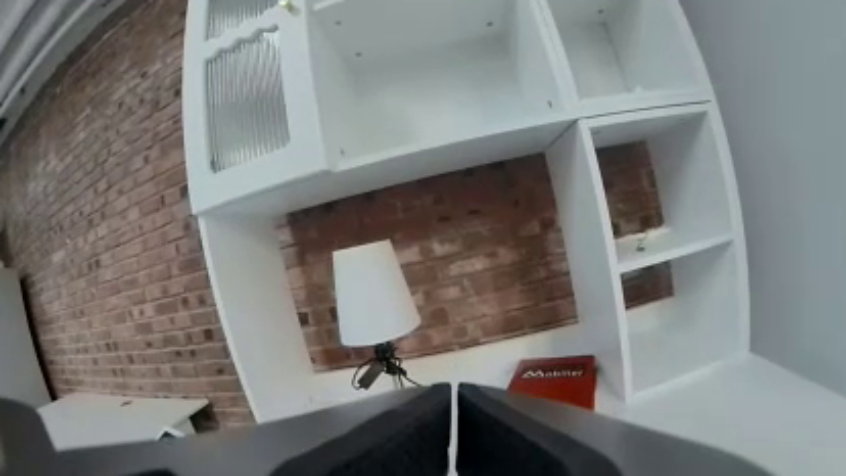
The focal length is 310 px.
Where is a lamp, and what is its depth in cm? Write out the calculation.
Location: (374, 301)
Edges: (340, 319), (415, 310)
Size in pixels = sqrt((415 - 340)**2 + (319 - 310)**2) = 76 px
Real size ~ 13.9 cm
Distance from the camera = focal length * real size / size in pixels = 310 * 13.9 / 76 = 56.7 cm
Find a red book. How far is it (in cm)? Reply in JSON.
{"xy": [542, 378], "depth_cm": 58.9}
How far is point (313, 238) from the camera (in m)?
0.802
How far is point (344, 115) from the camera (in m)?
0.578
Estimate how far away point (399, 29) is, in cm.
60.3
